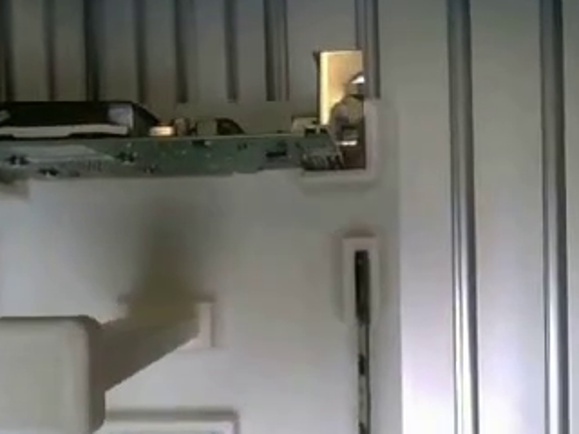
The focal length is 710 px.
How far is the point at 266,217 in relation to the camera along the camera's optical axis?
0.989 feet

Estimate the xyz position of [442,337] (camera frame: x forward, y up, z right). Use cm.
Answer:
(30.2, -5.2, 6.6)

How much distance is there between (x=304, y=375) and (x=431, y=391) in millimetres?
56

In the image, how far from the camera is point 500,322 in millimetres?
301

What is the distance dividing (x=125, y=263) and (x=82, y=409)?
0.15 m

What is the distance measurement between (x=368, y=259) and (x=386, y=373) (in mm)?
55

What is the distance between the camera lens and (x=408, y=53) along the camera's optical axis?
1.010ft

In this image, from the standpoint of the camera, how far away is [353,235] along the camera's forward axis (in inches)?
11.76

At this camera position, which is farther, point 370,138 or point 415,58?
point 415,58

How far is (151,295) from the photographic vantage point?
30.4 centimetres

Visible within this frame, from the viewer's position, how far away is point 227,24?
12.37 inches

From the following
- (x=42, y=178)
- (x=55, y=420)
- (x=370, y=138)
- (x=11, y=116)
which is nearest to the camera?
(x=55, y=420)

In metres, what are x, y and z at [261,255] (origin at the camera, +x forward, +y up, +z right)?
(0.301, -0.017, -0.012)

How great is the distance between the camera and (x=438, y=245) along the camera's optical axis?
0.996ft

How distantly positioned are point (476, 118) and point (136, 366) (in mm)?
181

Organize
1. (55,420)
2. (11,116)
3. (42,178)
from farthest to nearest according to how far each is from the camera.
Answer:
(42,178) > (11,116) > (55,420)

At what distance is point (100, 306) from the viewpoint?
306 millimetres

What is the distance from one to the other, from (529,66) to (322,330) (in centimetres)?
14.2

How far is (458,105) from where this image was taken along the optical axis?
306 mm

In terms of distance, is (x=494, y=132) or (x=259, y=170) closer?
(x=259, y=170)

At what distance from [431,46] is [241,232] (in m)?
0.11

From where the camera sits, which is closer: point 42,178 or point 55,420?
point 55,420

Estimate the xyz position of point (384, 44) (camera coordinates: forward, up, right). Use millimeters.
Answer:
(309, 73, 41)
